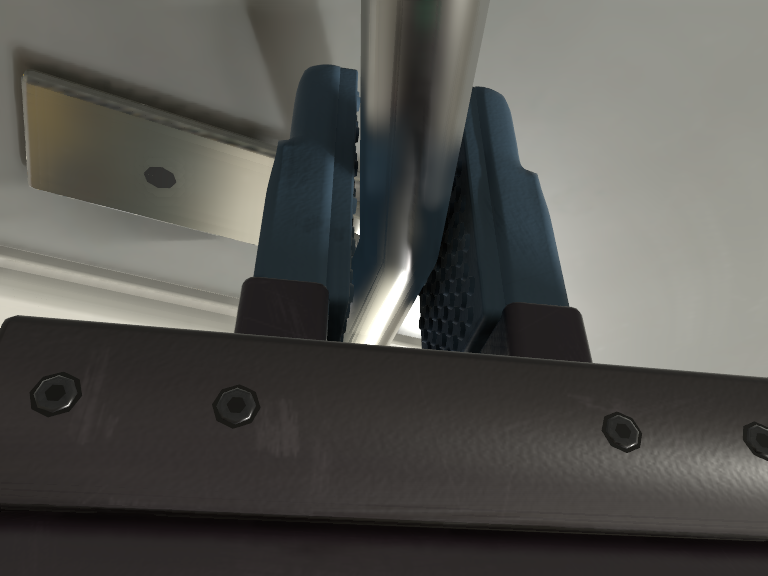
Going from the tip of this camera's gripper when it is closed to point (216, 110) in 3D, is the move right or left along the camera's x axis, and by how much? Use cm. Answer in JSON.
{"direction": "left", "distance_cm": 4.5}

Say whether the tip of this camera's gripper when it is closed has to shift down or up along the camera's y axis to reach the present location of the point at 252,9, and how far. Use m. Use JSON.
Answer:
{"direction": "up", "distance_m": 0.033}

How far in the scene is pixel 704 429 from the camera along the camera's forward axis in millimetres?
71

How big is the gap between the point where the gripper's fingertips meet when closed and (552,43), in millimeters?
49

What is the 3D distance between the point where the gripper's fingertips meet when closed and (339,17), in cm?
3.5

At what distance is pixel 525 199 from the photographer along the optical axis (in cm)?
9.8

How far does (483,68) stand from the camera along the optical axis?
0.15 m

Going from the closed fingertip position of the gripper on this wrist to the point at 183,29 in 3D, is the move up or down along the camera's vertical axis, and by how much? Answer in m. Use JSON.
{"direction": "up", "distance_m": 0.030}

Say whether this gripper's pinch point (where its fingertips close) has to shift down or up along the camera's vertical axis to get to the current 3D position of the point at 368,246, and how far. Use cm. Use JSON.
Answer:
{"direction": "down", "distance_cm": 2.2}

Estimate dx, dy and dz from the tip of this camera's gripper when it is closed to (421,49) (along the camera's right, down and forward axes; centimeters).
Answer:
(0.3, 0.0, -5.4)

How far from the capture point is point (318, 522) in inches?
2.39

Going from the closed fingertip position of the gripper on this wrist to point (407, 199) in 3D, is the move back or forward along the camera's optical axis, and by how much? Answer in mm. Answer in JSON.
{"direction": "back", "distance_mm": 35}

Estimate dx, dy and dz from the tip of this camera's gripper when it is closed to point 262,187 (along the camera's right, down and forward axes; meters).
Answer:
(-0.037, 0.000, 0.046)

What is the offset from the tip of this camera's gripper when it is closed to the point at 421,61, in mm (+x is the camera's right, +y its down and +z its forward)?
(3, 1, -53)

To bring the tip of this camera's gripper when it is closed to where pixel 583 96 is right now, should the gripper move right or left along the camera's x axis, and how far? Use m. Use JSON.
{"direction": "right", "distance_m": 0.050}

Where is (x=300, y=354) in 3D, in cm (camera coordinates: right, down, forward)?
(-0.9, 0.7, 6.8)

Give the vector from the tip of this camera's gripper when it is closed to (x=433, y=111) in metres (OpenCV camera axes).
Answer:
(0.005, 0.006, -0.047)

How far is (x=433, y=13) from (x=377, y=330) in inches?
2.61
